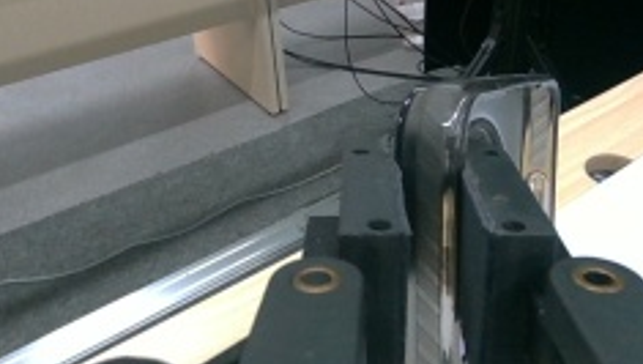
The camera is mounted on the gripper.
For pixel column 584, row 359 versus pixel column 285, row 97, the deeper object is pixel column 285, row 97.
Along the camera's viewing axis, pixel column 17, row 72 is 142 centimetres out.
Pixel column 584, row 359 lies at a distance from pixel column 36, row 91 of about 228 centimetres.
Measured in 3D, the distance from pixel column 201, row 176 to pixel column 168, row 146 is 19 centimetres.
